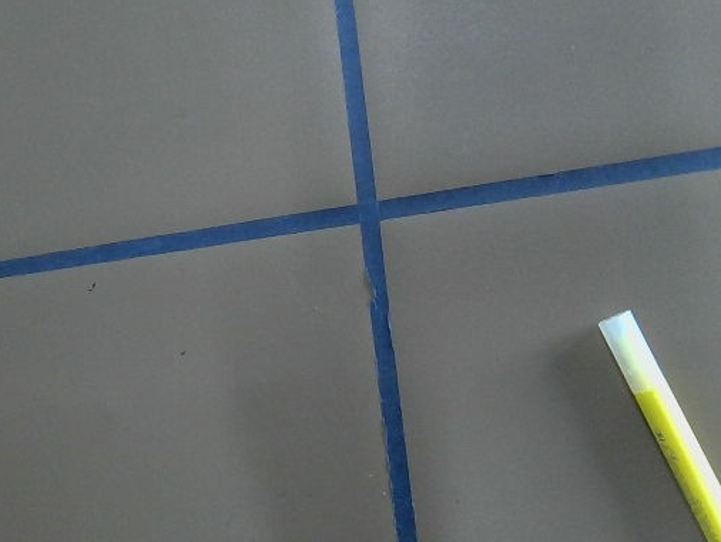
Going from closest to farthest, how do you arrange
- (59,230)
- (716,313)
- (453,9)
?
(716,313) < (453,9) < (59,230)

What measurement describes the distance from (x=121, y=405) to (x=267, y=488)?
9.3cm

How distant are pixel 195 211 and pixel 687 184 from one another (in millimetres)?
246

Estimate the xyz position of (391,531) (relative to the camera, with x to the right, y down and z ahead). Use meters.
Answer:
(0.015, 0.130, 0.326)

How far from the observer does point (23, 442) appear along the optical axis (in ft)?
1.21

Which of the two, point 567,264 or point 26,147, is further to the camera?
point 26,147

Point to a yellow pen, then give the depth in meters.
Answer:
(681, 450), 0.292 meters

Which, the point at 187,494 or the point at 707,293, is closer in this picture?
the point at 707,293

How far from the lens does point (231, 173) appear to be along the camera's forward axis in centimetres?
35.3

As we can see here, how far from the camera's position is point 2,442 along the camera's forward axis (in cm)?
37.1

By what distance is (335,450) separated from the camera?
33.4cm

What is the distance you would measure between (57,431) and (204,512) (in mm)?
97

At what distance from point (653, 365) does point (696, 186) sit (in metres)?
0.09

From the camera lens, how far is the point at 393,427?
0.33 meters

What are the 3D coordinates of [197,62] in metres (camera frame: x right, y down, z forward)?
(-0.088, -0.113, 0.361)

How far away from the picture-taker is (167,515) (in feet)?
1.15

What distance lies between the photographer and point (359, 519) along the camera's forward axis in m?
0.33

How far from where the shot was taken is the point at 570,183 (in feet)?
1.05
